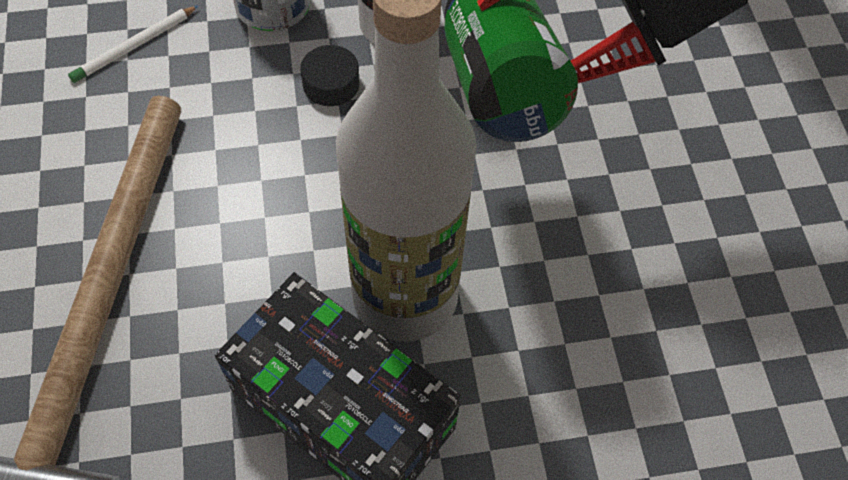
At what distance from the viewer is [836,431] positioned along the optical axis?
2.034ft

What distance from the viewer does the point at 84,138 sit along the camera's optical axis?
0.721m

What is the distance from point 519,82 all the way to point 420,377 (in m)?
0.185

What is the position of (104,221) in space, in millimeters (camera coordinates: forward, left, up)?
(663, 229, 13)

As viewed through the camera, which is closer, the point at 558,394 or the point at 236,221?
the point at 558,394

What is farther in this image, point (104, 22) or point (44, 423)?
point (104, 22)

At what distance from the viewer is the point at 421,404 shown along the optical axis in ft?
1.812

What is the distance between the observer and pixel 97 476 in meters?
0.573

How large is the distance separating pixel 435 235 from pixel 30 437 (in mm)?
290

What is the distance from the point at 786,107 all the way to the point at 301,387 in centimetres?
45.9

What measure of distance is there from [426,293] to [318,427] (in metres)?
0.107

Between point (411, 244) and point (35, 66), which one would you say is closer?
point (411, 244)

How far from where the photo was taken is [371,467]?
1.750 ft

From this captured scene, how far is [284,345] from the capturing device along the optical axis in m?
0.569

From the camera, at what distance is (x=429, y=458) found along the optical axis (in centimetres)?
59.5

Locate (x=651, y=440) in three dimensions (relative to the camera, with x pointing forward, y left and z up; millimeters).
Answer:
(614, -151, -133)

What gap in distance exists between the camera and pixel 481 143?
2.384ft
